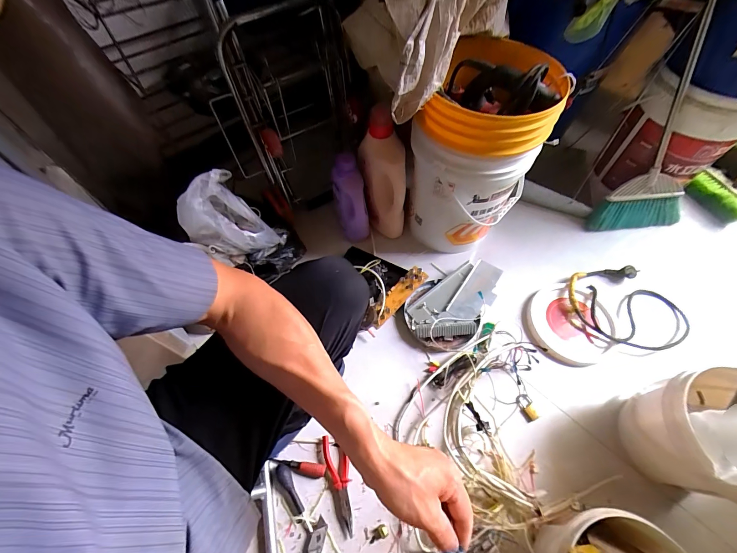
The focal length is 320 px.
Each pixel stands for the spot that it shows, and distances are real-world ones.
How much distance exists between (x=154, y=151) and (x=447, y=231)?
81.6 centimetres

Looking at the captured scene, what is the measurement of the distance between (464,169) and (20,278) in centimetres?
70.9

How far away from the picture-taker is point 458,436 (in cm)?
72.8

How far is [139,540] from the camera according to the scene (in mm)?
241

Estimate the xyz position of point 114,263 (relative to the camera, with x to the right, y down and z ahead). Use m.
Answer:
(-0.188, -0.009, 0.238)

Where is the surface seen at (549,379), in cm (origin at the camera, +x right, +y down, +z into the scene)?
(45.9, 26.2, 82.0)

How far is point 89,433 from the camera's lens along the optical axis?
0.723 feet

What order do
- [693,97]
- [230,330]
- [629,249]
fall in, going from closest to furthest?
[230,330]
[693,97]
[629,249]

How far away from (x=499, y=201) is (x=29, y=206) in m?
0.85

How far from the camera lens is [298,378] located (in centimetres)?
34.5

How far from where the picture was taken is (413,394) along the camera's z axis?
780mm

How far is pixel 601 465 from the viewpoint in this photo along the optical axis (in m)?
0.70

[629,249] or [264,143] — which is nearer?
[264,143]

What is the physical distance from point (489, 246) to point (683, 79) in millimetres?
587

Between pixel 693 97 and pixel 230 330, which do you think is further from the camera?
pixel 693 97

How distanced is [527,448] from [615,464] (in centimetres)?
17.7

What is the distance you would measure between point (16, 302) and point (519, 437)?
0.85 metres

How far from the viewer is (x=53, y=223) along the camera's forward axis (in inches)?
7.99

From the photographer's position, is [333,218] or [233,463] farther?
[333,218]

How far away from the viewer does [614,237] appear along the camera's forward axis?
102.8 cm

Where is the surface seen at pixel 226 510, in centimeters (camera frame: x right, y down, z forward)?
(-16.3, 27.0, 37.1)

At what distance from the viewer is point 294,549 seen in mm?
636

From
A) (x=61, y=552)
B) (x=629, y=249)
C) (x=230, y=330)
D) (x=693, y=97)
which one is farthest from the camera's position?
(x=629, y=249)
